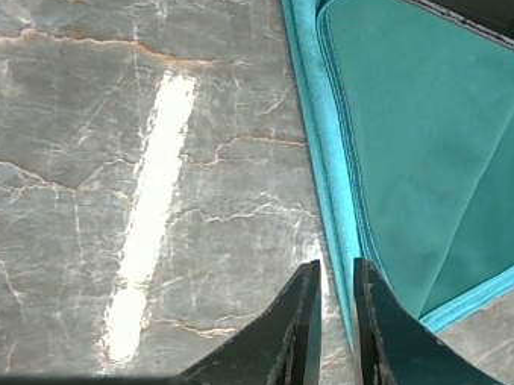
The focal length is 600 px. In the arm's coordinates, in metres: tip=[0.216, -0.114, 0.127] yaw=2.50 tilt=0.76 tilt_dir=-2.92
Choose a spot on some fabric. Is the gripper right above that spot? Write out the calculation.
Fabric: at (473, 161)
Where the gripper would land: (187, 166)
Offset right in the image ≈ 0.160 m
Offset up in the image ≈ -0.020 m
Image right, in the arm's axes = (cos(yaw), sin(yaw)) = (cos(2.50), sin(2.50)) = (-0.801, 0.598)
Image up, in the arm's axes = (-sin(yaw), cos(yaw)) = (-0.598, -0.801)
Move = offset right × image right + offset up × image up = 0.160 × (-0.801, 0.598) + (-0.020) × (-0.598, -0.801) = (-0.116, 0.112) m
Goal = tip + move = (0.216, -0.114) + (-0.116, 0.112) = (0.100, -0.002) m
Distance to move = √((-0.116)² + 0.112²) = 0.161 m
Lined up (within 0.02 m)? 0.161 ≥ 0.02, so no
